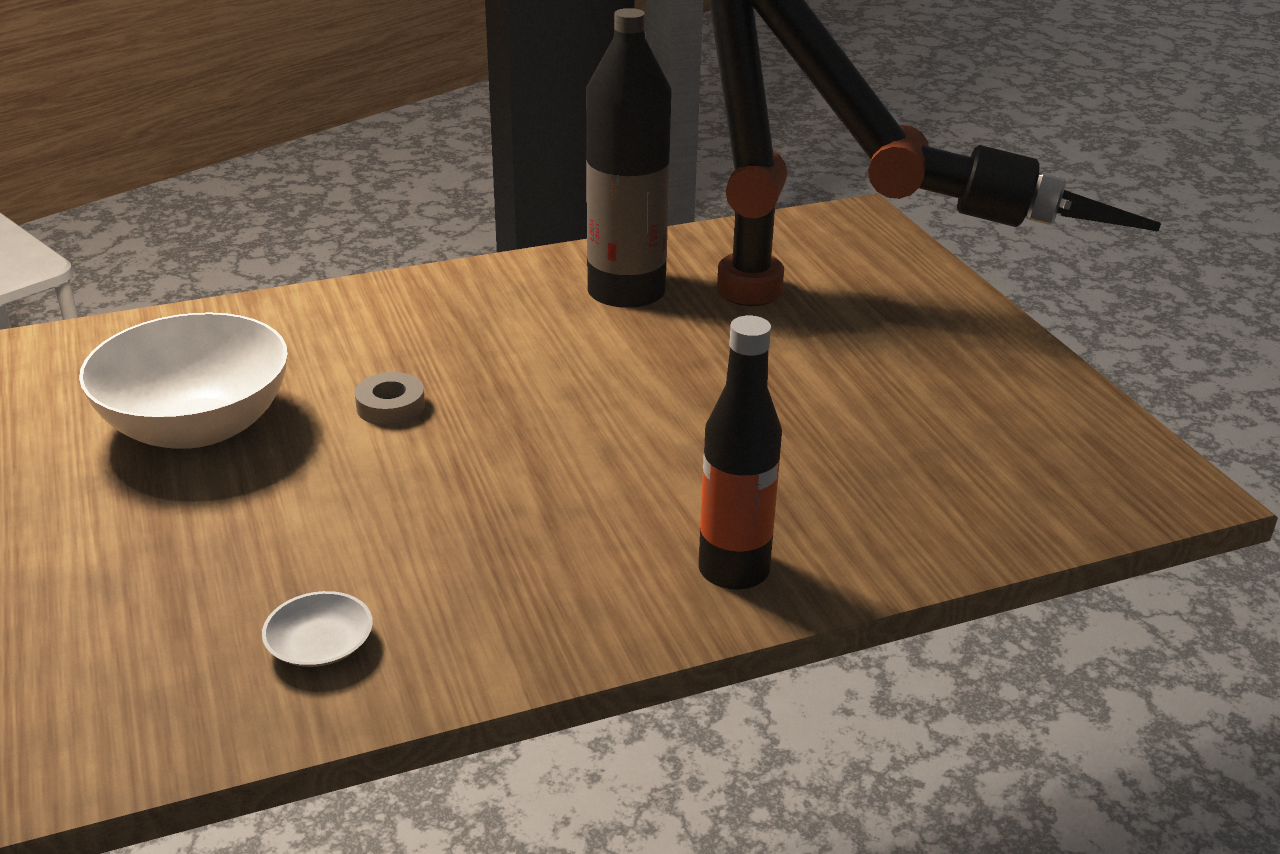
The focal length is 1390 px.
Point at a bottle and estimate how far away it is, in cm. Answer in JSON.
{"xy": [627, 169], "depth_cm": 143.8}
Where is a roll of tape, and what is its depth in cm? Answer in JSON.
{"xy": [393, 408], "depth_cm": 132.1}
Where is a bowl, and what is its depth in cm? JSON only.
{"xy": [186, 378], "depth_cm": 136.7}
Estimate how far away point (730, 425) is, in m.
1.061
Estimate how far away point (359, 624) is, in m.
1.085
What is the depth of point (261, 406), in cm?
127.1
